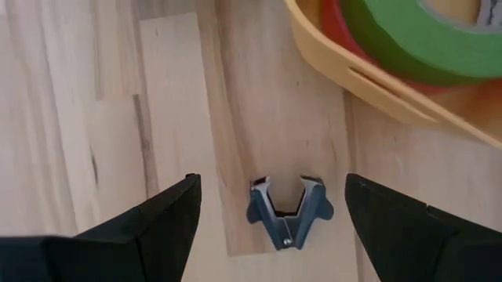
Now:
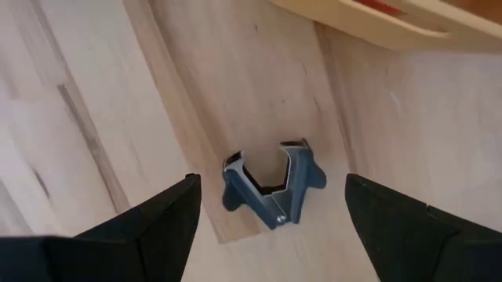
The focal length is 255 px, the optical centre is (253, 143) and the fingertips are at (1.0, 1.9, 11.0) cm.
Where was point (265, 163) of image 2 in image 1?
[283, 192]
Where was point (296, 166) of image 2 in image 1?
[309, 197]
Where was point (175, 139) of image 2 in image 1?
[214, 155]
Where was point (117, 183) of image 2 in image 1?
[156, 181]
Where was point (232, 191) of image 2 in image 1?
[254, 208]
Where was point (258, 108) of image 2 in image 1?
[286, 145]
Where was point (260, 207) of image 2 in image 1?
[272, 227]
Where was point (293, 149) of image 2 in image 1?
[310, 182]
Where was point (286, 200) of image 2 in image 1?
[295, 226]
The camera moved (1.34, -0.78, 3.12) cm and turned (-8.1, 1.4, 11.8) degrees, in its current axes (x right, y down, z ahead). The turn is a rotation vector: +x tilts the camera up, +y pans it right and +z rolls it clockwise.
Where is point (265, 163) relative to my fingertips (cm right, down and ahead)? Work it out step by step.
In image 1: (283, 192)
Lens distortion: small
Without the rotation = (283, 192) rotated by (8.1, -1.4, -11.8) degrees = (282, 149)
Disparity in x = 282 - 265 = 17 px
Pixels from centre = 282 - 253 = 29 px
Depth = (focal length × move right - pixels from centre × move ahead) / disparity = (255 × 1.34 - 29 × 3.12) / 17 = (341.7 - 90.48) / 17 = 251.22 / 17 = 14.8 cm
Right of the camera = (x - centre x) × depth / focal length = (265 - 253) × 14.8 / 255 = 0.7 cm
Down from the camera = (y - centre y) × depth / focal length = (163 - 143) × 14.8 / 255 = 1.2 cm
Offset = (right, down, depth) - fingertips = (0.7, 1.2, 14.8) - (1.0, 1.9, 11.0) = (-0.3, -0.7, 3.8) cm
Between the fingers? no
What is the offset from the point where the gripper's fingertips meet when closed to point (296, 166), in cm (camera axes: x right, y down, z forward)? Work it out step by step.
In image 1: (309, 197)
Lens distortion: small, but there's too little parallax to triangulate reliably
Depth ≈ 13.0 cm
Right of the camera = (x - centre x) × depth / focal length = (296 - 253) × 13.0 / 255 = 2.2 cm
Down from the camera = (y - centre y) × depth / focal length = (166 - 143) × 13.0 / 255 = 1.2 cm
Offset = (right, down, depth) - fingertips = (2.2, 1.2, 13.0) - (1.0, 1.9, 11.0) = (1.2, -0.7, 2.0) cm
Between the fingers? no
